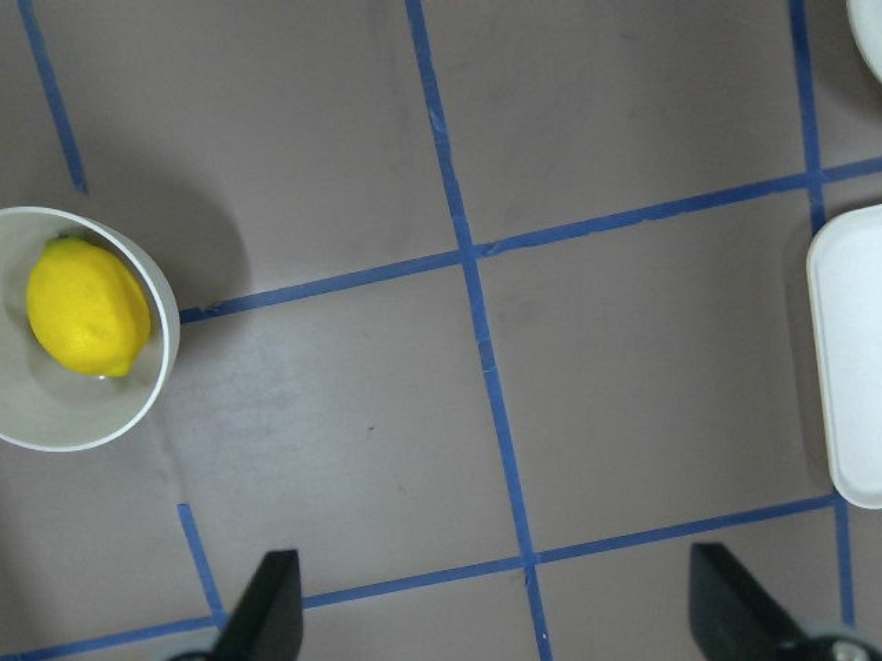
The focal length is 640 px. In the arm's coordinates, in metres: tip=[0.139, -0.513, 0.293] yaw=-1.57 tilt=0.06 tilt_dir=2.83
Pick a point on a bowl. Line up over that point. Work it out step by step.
Bowl: pixel (57, 409)
Where the gripper would land: (469, 351)
Gap right in the picture ≈ -0.275 m
Gap up in the picture ≈ -0.029 m
Picture right, in the arm's axes = (cos(yaw), sin(yaw)) = (cos(-1.57), sin(-1.57)) = (0.001, -1.000)
Picture up, in the arm's axes = (-sin(yaw), cos(yaw)) = (1.000, 0.001)
Move = gap right × picture right + gap up × picture up = -0.275 × (0.001, -1.000) + (-0.029) × (1.000, 0.001) = (-0.029, 0.275) m
Target = tip + move = (0.139, -0.513) + (-0.029, 0.275) = (0.110, -0.238) m
Distance to move = √((-0.029)² + 0.275²) = 0.277 m
Lined up before the move (within 0.02 m)? 0.277 ≥ 0.02, so no
